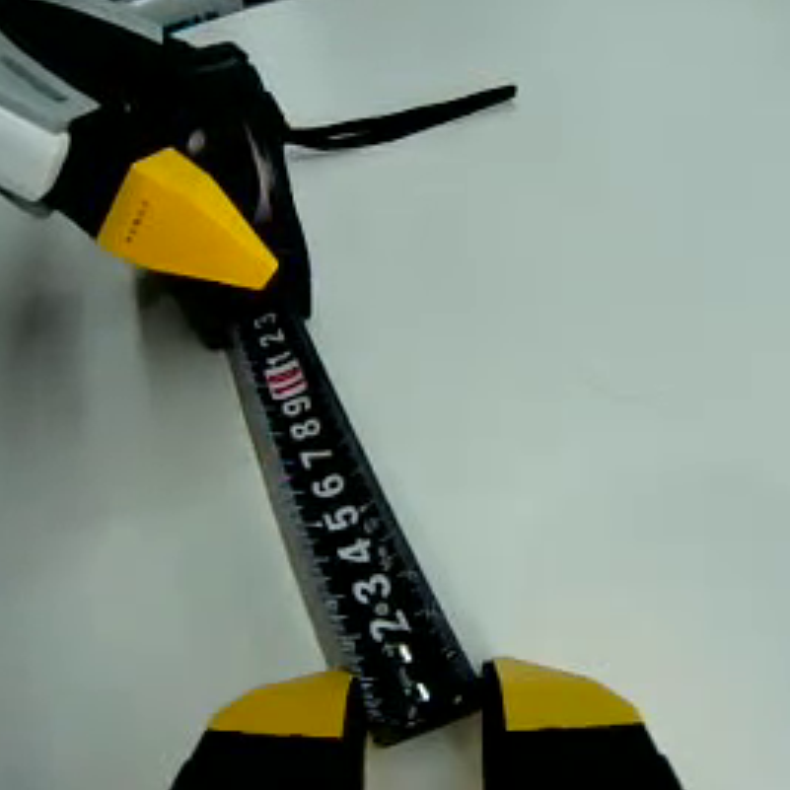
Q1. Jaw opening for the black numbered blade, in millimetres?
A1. 24 millimetres

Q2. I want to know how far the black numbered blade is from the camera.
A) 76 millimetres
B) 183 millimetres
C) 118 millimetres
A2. C) 118 millimetres

